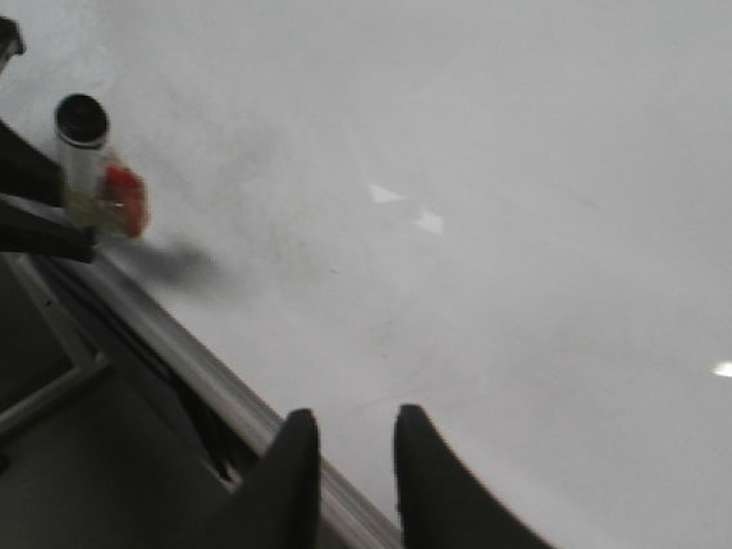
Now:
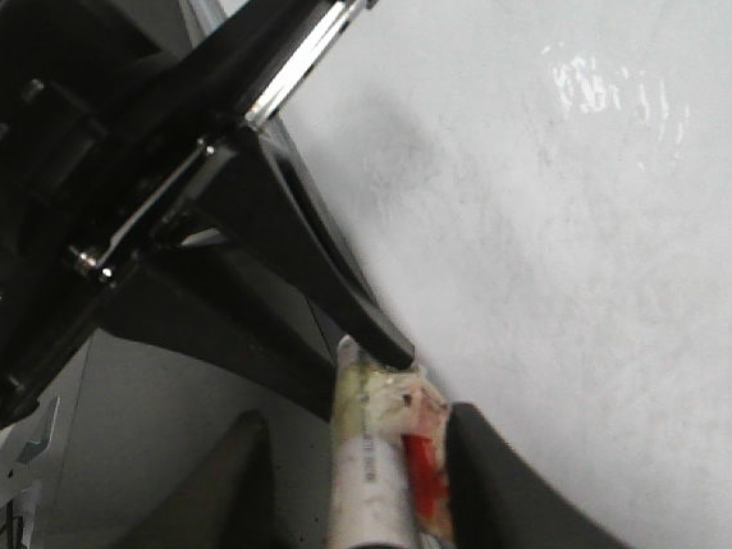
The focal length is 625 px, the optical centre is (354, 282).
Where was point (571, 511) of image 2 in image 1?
on the gripper
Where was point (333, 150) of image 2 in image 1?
hidden
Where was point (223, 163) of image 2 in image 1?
out of view
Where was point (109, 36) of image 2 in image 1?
moved
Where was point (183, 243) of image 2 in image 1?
out of view
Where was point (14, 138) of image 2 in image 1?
moved
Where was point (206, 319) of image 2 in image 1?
out of view
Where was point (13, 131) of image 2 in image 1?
moved
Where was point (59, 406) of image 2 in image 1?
out of view
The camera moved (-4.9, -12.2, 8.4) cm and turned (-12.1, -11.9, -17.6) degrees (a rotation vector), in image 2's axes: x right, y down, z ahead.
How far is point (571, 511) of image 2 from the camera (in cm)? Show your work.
Same point in image 1: it moves with the camera, so can't triangulate
Depth ≈ 7.7 cm
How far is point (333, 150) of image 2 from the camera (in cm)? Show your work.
Same point in image 1: hidden, so can't triangulate
Depth ≈ 29.8 cm
